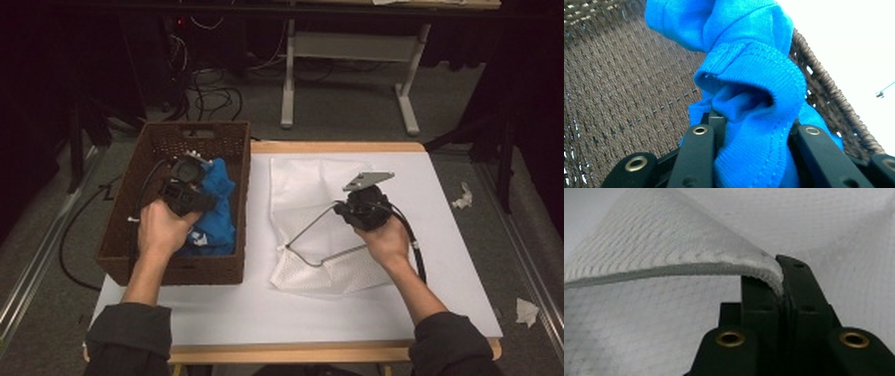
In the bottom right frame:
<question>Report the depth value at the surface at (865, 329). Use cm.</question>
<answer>Roughly 20.9 centimetres.</answer>
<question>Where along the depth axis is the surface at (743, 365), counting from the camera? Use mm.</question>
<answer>Roughly 66 millimetres.</answer>
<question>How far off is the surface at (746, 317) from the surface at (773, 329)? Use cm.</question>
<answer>Roughly 0.7 centimetres.</answer>
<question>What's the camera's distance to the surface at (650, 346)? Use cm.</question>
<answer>Roughly 19.9 centimetres.</answer>
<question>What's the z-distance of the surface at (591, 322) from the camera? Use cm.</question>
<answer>Roughly 20.3 centimetres.</answer>
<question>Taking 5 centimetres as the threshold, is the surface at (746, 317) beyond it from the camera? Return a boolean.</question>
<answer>True</answer>
